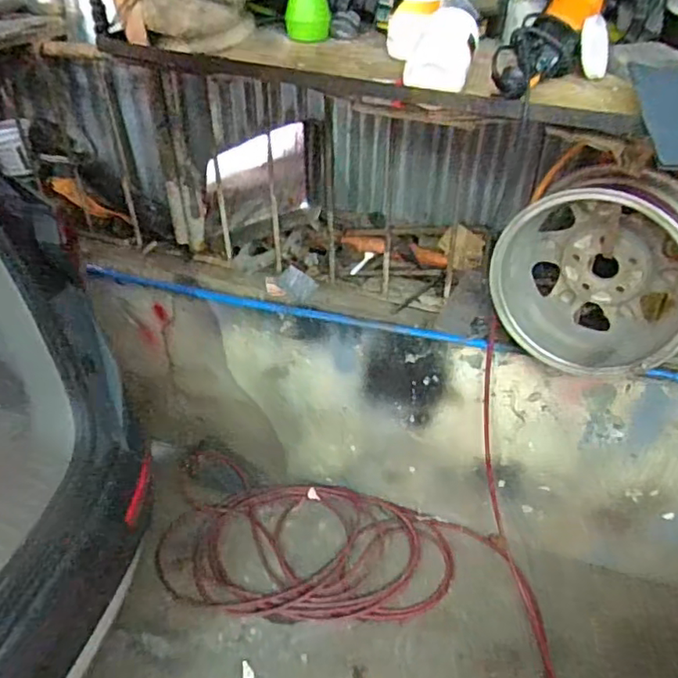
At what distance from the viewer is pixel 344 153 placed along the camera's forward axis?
1.637m

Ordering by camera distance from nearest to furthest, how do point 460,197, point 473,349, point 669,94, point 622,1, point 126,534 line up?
1. point 669,94
2. point 622,1
3. point 126,534
4. point 473,349
5. point 460,197

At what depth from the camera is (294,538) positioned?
6.020 ft

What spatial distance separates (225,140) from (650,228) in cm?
112.7

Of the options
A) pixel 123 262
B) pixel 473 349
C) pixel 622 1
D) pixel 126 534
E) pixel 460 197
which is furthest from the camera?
pixel 123 262

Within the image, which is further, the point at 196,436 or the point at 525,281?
the point at 196,436

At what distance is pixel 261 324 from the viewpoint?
1.674m

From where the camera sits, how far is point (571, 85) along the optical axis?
1010mm

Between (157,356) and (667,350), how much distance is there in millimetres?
1489

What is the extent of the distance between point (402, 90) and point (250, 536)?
1.390m

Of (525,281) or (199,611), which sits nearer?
(525,281)

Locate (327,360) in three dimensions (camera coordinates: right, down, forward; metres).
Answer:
(-0.032, 0.062, 1.644)

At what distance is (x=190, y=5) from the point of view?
3.728ft

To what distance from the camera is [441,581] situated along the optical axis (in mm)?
1755

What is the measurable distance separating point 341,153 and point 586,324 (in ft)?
2.584

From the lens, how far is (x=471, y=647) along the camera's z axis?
1526 millimetres

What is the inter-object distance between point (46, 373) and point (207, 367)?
76.2cm

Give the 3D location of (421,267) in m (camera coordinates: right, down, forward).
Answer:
(0.223, -0.190, 1.593)

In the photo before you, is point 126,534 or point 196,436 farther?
point 196,436

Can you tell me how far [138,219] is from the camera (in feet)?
5.794

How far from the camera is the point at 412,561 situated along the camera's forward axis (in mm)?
1775

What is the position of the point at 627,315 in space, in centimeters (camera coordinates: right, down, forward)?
(61.9, -4.8, 126.3)

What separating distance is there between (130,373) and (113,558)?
887mm
